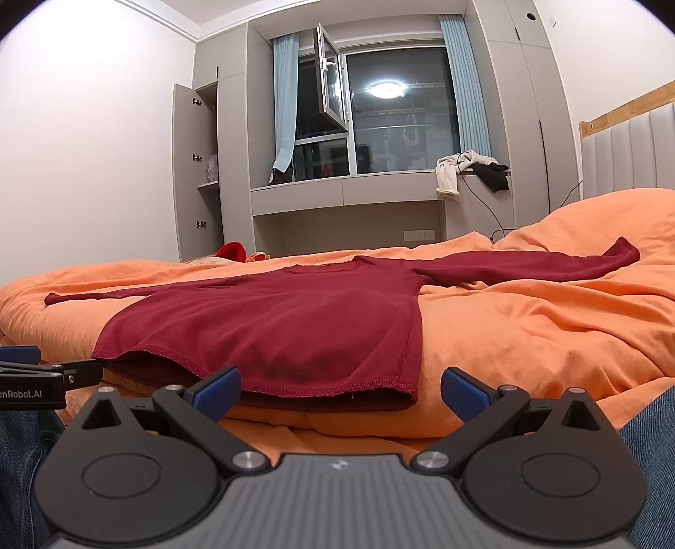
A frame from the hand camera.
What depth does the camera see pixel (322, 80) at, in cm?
201.1

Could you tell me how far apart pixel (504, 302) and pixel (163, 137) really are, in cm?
253.9

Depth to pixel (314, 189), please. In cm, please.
211.2

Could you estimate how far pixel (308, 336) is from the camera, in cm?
27.7

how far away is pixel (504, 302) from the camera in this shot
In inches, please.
14.0

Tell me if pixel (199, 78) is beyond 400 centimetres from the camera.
No.

